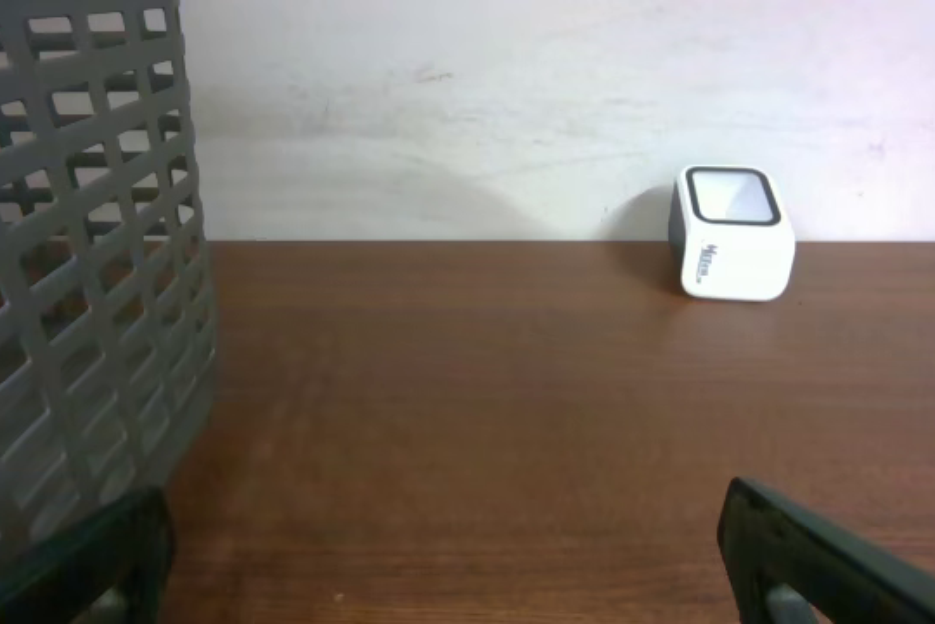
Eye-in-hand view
* **jaws-to-grey basket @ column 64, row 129 translation:** left: 141 mm; up: 43 mm; forward: 142 mm
